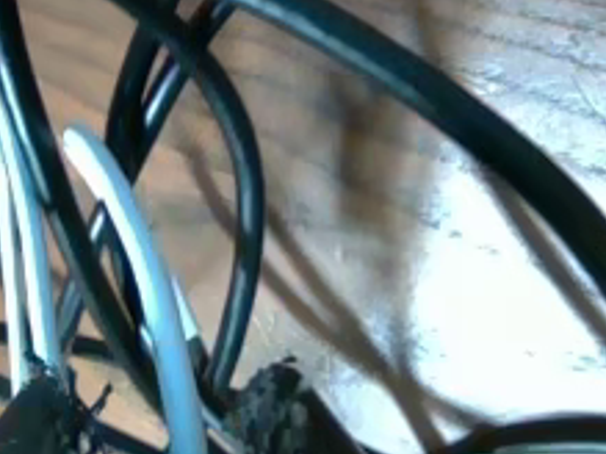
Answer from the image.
(1) Roughly how far is the point at (200, 214) from the point at (311, 347) in the actual scene in m? A rough figure will do. Reply in plain English.
Solution: It's about 0.04 metres.
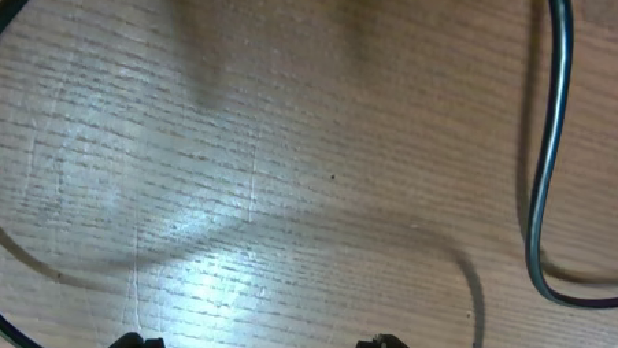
(2) Roughly how far is the point at (477, 252) from the point at (610, 266) in the actual scene in m? A rough figure will do. Reply in plain English.
Solution: It's about 0.06 metres.
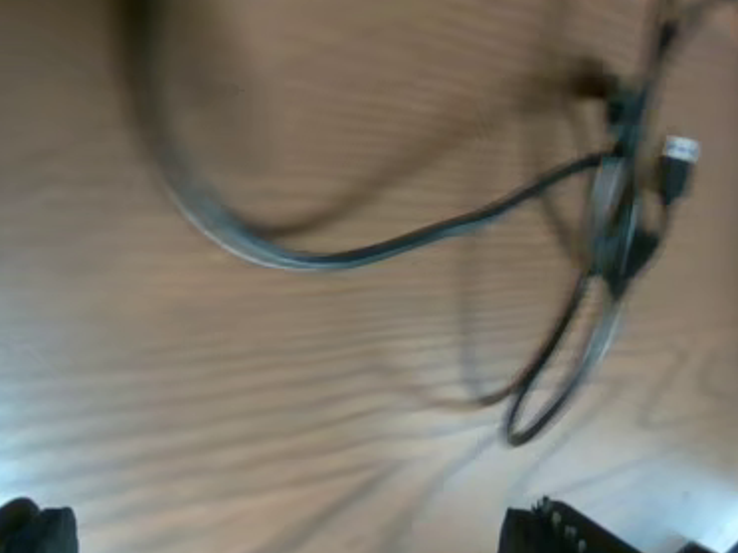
(3) Roughly how far is the point at (512, 12) from the point at (355, 510) in the actual scene in m? A rough figure will do. Reply in plain English.
Solution: It's about 0.18 metres.
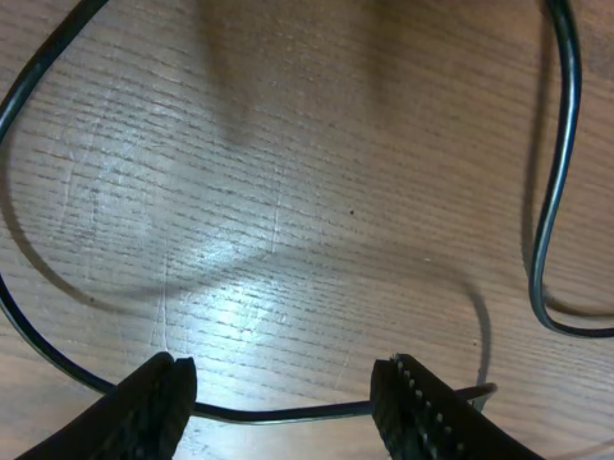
(4) Roughly how far is the point at (367, 261) from the point at (394, 378) in the actual scene in m? A rough figure will do. Reply in plain English.
Solution: It's about 0.08 metres.
